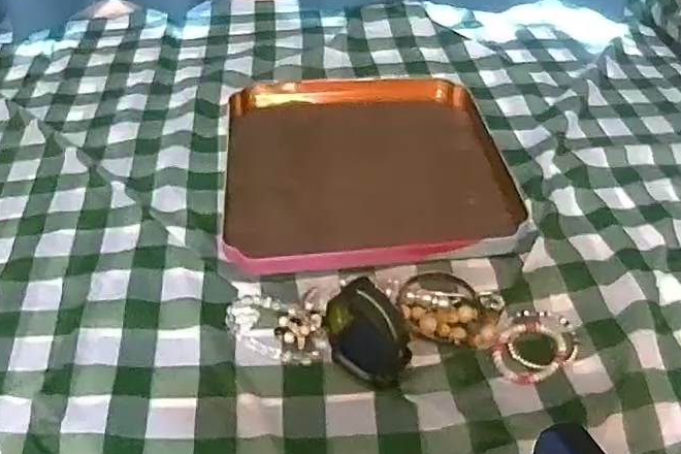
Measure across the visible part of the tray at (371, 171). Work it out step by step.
Actual span ≈ 26.1 cm
Edges: (225, 182), (505, 163)
Span in the image = √((505 - 225)² + (182 - 163)²) = 281 px
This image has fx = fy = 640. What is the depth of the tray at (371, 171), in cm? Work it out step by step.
Distance = focal length · actual span / span in the image = 640 · 26.1 / 281 = 59.4 cm
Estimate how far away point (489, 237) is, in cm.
49.9
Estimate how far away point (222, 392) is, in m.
0.417
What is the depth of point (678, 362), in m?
0.388
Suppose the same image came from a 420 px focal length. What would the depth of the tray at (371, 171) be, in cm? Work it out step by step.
Distance = focal length · actual span / span in the image = 420 · 26.1 / 281 = 39.0 cm
